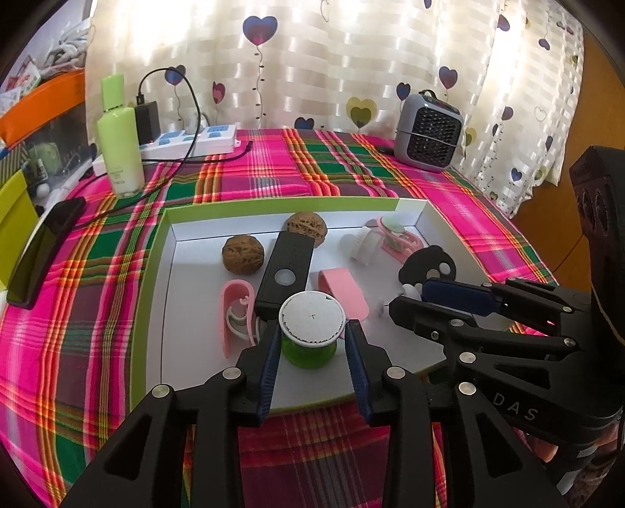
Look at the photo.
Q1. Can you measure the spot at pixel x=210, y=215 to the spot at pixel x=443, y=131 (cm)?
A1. approx. 37.6 centimetres

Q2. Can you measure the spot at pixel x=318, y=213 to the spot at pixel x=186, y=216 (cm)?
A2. approx. 10.7 centimetres

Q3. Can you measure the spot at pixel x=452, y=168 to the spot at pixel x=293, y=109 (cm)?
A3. approx. 35.6 centimetres

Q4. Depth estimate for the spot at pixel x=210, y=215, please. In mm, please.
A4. approx. 172 millimetres

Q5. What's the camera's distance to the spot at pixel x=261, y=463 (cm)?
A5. approx. 9.2 centimetres

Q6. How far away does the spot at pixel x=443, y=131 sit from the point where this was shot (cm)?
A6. approx. 31.0 centimetres

